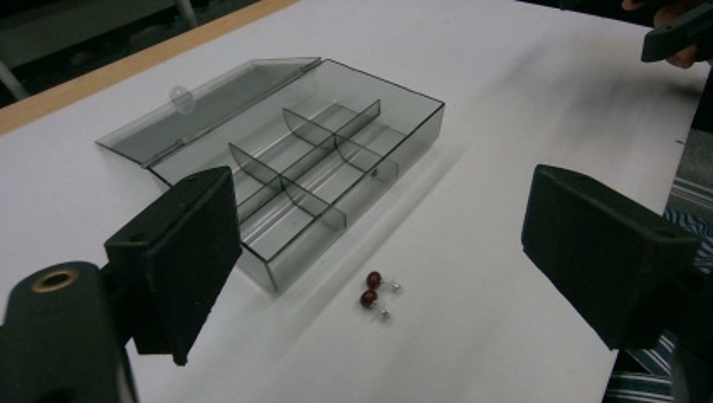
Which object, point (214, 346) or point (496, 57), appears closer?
point (214, 346)

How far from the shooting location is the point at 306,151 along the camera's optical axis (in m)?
0.315

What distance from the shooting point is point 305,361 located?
19.9 centimetres

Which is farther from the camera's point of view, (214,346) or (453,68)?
(453,68)

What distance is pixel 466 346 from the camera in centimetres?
20.1

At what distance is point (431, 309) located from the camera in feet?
0.711

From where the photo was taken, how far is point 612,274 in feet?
0.245

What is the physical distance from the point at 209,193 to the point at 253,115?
9.06 inches

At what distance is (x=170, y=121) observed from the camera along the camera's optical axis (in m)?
0.352

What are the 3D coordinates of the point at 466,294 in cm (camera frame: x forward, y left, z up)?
(22.3, -6.7, -5.7)

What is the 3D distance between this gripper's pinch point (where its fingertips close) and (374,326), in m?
0.122

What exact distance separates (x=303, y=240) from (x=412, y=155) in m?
0.120

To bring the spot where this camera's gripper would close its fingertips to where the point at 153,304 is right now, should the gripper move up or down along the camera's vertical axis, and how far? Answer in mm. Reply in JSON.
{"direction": "down", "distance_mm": 17}

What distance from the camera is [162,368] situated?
0.199 meters

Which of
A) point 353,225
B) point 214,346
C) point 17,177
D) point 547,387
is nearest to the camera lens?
point 547,387

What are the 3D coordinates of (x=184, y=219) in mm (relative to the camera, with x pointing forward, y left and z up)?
(74, 35, -4)

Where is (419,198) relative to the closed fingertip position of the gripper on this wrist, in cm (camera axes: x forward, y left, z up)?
(16.6, -3.8, 0.4)

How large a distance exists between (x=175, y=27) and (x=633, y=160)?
7.783 ft

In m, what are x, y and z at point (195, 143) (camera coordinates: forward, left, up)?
(0.266, 0.117, 0.043)

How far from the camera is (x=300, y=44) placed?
0.459m

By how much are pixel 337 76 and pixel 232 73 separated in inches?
5.69

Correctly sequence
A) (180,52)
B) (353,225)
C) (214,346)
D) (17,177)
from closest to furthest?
1. (214,346)
2. (353,225)
3. (17,177)
4. (180,52)

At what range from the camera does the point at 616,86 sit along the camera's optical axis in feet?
1.212

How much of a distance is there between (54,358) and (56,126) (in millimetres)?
416

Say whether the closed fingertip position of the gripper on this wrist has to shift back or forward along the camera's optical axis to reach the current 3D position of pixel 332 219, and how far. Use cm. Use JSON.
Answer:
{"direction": "forward", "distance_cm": 11.4}

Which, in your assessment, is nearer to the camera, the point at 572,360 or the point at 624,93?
the point at 572,360

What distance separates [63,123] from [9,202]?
0.353 feet
